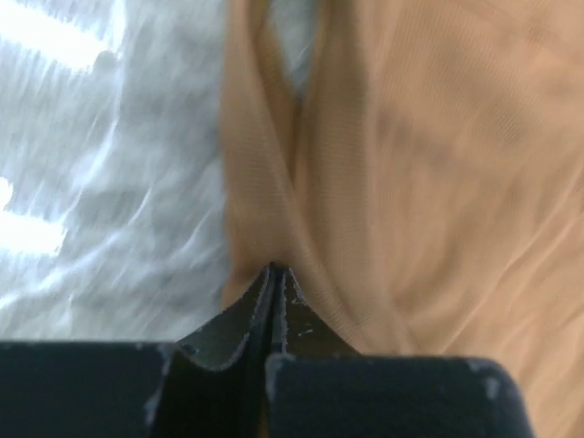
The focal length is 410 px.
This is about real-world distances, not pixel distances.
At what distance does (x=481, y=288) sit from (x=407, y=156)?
0.255 ft

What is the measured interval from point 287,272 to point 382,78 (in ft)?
0.253

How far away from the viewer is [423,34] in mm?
149

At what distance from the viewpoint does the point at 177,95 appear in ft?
0.422

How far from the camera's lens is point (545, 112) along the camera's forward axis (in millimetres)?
175

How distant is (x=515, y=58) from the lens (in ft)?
0.535

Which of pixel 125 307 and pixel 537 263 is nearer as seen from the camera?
pixel 125 307

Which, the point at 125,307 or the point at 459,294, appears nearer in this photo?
the point at 125,307

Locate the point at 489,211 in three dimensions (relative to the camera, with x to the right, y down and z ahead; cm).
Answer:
(8.9, -0.3, 18.3)

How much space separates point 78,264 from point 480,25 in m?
0.167

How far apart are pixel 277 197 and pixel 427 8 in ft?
0.282

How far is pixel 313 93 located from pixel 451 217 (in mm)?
84

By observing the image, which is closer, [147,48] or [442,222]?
[147,48]

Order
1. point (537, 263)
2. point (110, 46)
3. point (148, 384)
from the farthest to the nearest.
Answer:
point (537, 263)
point (110, 46)
point (148, 384)

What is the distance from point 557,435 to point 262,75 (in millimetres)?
270

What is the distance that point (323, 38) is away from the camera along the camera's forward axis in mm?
137

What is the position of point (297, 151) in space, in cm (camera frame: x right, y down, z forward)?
(0.2, -2.4, 14.9)

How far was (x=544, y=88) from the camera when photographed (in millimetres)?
172

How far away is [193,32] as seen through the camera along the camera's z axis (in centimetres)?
12.5

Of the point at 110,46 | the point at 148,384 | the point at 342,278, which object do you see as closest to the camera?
the point at 148,384

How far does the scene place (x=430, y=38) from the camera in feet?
0.491

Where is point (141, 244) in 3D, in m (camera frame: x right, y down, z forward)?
(-0.051, 0.009, 0.138)

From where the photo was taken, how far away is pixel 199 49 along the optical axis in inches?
4.99
